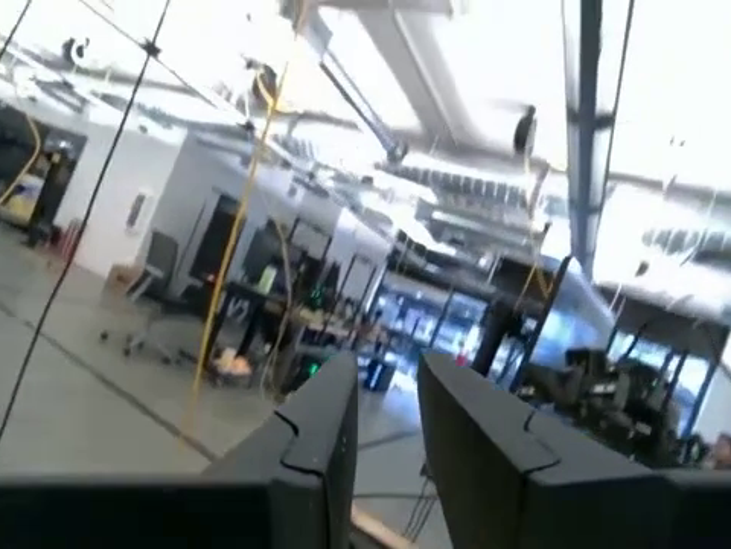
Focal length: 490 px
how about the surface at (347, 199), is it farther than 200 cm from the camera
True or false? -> true
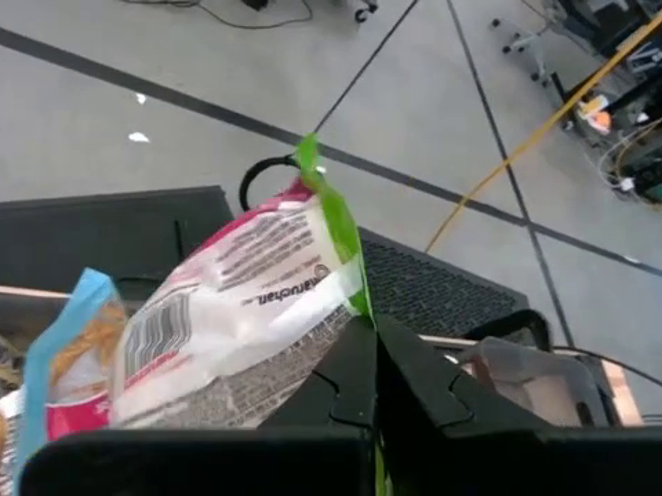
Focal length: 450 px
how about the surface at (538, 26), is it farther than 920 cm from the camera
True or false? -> false
